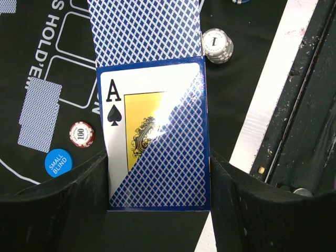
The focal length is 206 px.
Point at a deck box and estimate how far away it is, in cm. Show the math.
Position in the image: (158, 152)
Opposite edges: (100, 110), (206, 99)
Span in pixels = √((206 - 100)² + (110 - 99)²) = 107 px
True span ≈ 6.2 cm
Distance = focal length · true span / span in pixels = 206 · 6.2 / 107 = 11.9 cm
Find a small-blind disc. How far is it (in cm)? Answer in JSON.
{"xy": [55, 163], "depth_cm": 34.8}
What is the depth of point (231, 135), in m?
0.317
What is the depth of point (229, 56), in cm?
30.4
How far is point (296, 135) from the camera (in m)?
0.308
